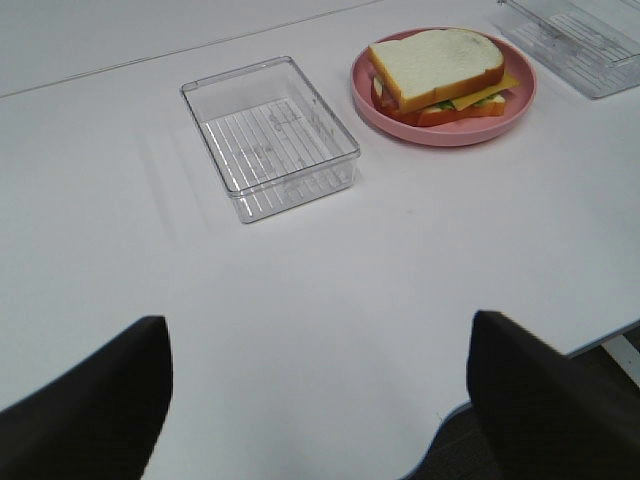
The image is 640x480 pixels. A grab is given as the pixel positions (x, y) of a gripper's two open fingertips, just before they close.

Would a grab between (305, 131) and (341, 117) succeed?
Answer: Yes

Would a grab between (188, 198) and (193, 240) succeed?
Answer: No

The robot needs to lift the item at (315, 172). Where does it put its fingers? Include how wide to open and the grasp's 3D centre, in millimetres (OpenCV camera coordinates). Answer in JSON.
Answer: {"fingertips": [[185, 165], [229, 146]], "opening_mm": 52, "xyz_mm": [-116, -66, 520]}

